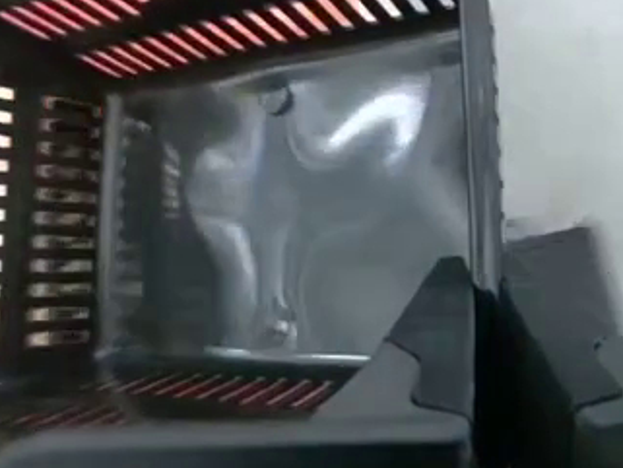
The depth of pixel (103,185) is 0.243 meters.
When pixel (567,334) and pixel (152,443) are compared by camera distance, the farther is pixel (567,334).
Depth-wise, of pixel (501,307) and pixel (559,98), the nearer is pixel (501,307).
Along the camera's viewing axis, pixel (509,364) is 0.082 meters out.
